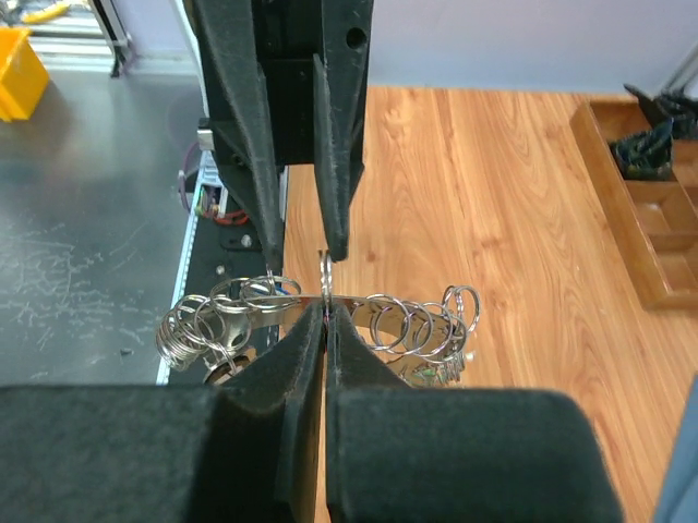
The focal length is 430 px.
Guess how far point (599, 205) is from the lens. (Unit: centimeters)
Around 62.7 cm.
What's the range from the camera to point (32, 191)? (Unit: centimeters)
Around 58.1 cm.
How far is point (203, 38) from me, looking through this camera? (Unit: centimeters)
Around 15.2 cm.
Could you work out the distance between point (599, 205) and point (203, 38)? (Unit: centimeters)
Around 64.0 cm.
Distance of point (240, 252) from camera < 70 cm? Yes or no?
Yes.
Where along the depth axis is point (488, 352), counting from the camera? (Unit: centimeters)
Around 50.2 cm.
